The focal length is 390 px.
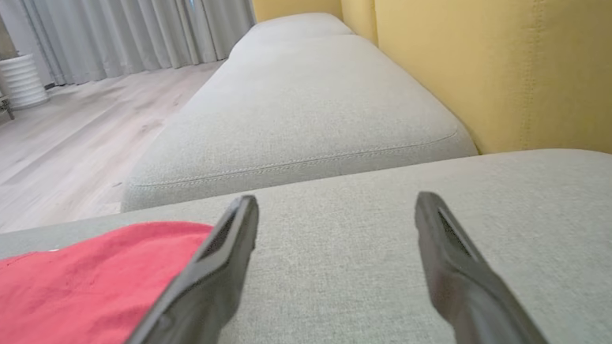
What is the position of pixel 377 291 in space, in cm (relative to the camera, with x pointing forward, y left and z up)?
(24.8, -4.6, -7.7)

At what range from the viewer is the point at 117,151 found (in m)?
1.740

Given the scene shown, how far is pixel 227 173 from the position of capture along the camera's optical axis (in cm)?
57.2

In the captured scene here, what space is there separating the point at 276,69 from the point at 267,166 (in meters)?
0.456

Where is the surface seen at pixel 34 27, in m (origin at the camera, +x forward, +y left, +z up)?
(3.336, 2.254, 1.205)

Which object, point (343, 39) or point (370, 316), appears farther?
point (343, 39)

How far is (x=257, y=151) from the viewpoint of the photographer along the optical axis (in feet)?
1.924

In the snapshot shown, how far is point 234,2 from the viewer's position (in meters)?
3.333

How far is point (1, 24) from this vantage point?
9.061 feet

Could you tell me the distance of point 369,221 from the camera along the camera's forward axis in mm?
324

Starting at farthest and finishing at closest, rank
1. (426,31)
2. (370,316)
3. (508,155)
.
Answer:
(426,31) > (508,155) > (370,316)

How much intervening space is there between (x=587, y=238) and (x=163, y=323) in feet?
0.994

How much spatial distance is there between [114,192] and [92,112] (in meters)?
1.358

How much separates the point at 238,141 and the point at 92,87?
3121 mm

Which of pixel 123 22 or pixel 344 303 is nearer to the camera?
pixel 344 303

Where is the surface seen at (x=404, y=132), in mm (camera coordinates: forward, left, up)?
(583, -150, 60)

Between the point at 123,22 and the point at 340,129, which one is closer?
the point at 340,129

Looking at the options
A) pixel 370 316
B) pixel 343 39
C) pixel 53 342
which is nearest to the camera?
pixel 53 342

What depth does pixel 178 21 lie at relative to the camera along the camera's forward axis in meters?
3.372

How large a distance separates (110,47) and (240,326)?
380.1 centimetres

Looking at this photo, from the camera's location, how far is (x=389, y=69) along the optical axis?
87.8cm

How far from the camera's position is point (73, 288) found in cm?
23.4

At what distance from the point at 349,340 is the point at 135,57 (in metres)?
3.776
